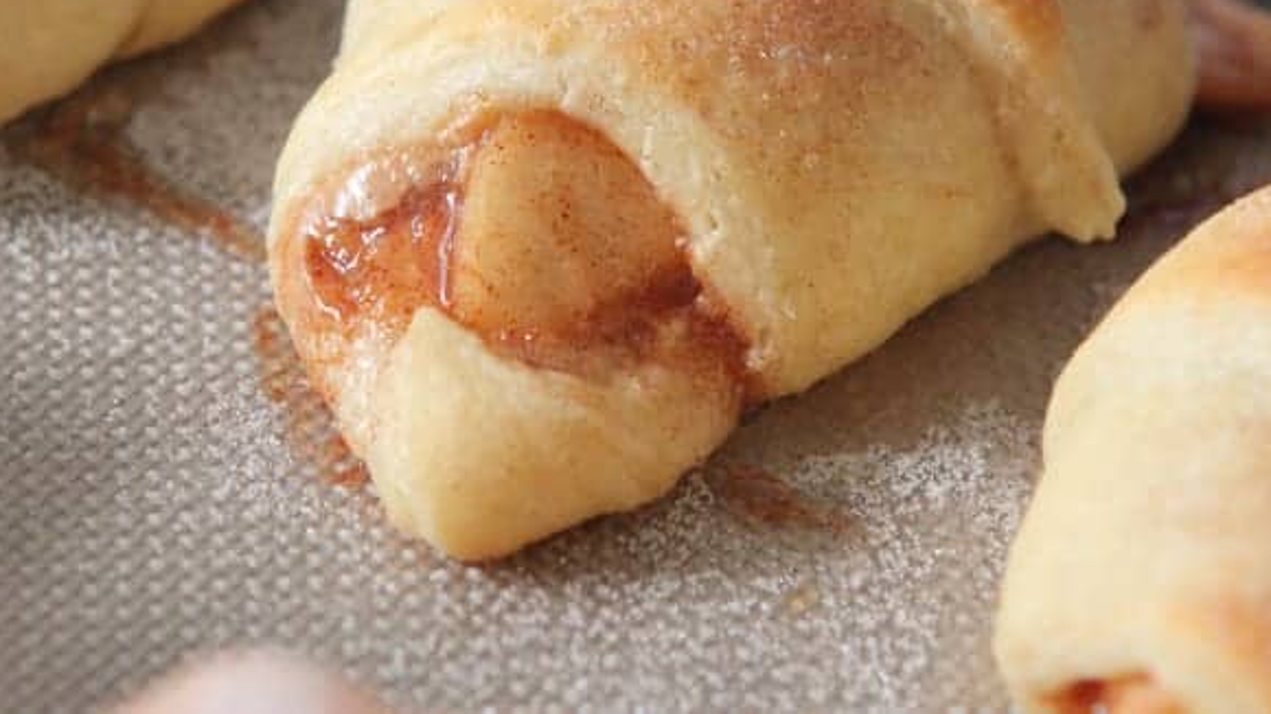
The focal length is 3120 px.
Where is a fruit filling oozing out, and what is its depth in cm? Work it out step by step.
Location: (529, 257)
Edges: (310, 222), (722, 309)
Apparent span = √((722 - 310)² + (309 - 222)²) = 421 px
Real span ≈ 3.5 cm
Distance = focal length · real span / apparent span = 3120 · 3.5 / 421 = 25.9 cm
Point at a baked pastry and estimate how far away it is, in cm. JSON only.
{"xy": [704, 112], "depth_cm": 26.0}
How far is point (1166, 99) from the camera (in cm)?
29.8
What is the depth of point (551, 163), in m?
0.26
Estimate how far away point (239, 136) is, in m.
0.31
